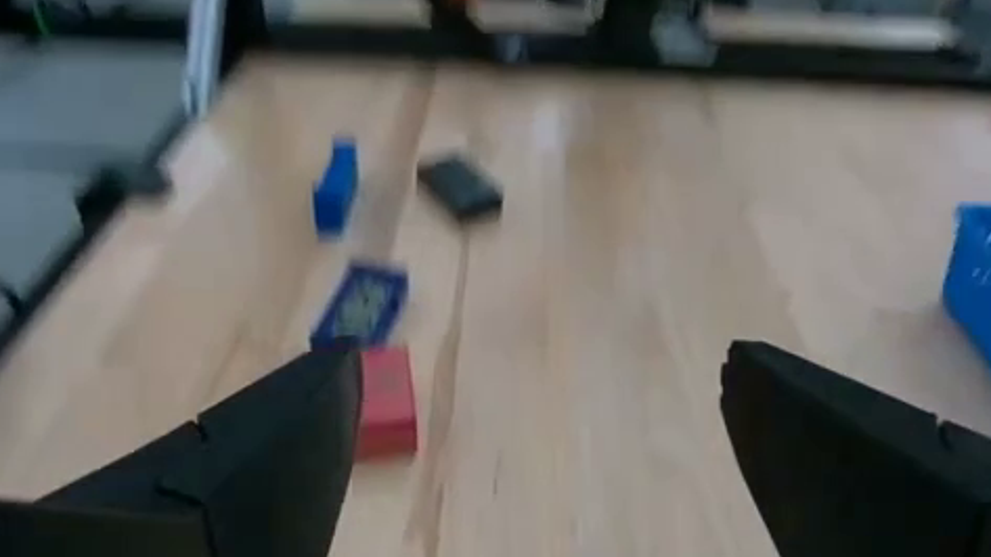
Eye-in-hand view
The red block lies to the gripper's left.
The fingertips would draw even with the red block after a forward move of 15.5 centimeters.
